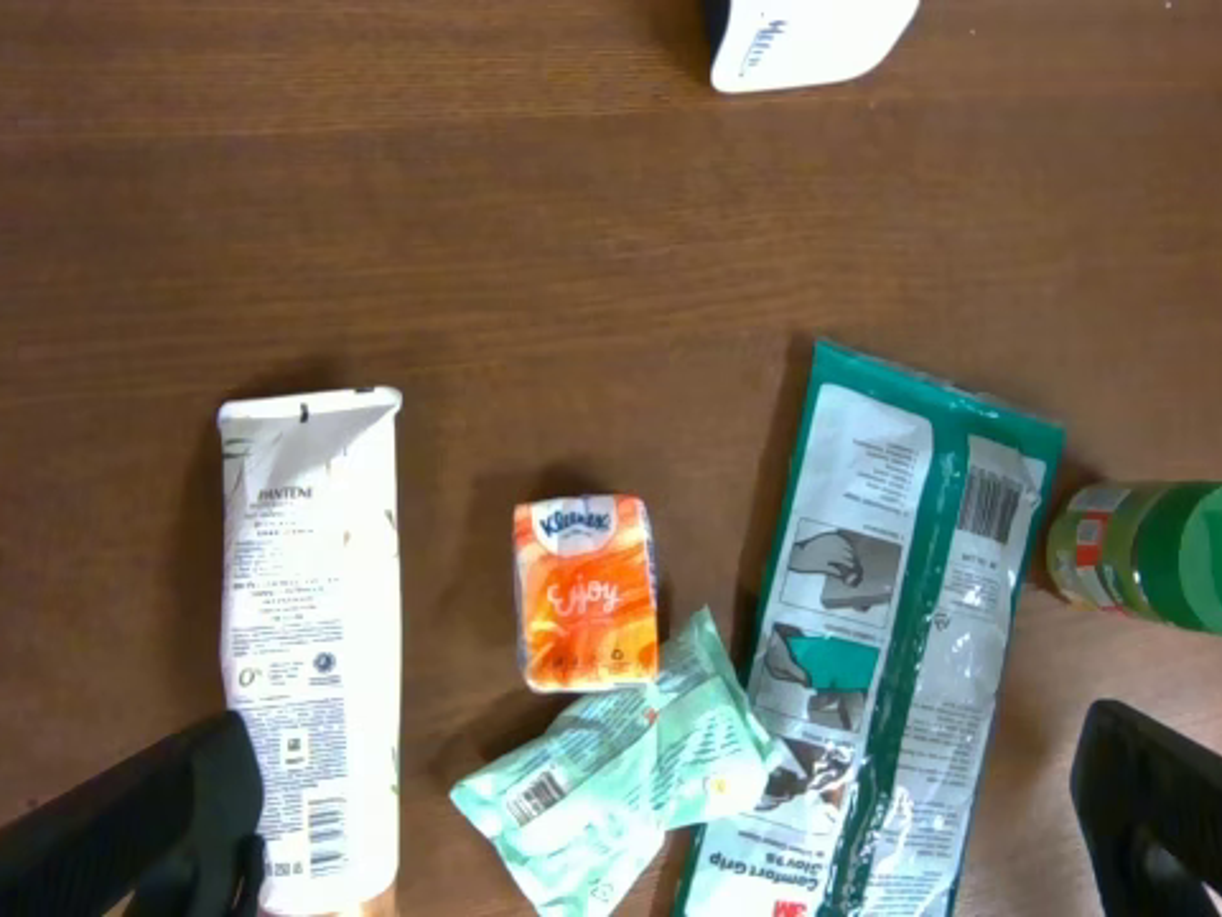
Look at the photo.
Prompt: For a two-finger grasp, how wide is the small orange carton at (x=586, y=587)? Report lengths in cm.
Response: 5.5 cm

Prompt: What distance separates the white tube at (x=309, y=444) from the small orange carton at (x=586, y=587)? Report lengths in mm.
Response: 119 mm

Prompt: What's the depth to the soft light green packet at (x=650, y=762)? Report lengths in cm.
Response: 33.1 cm

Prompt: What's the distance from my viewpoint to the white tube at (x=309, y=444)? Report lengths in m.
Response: 0.311 m

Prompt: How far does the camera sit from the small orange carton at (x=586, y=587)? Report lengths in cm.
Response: 33.0 cm

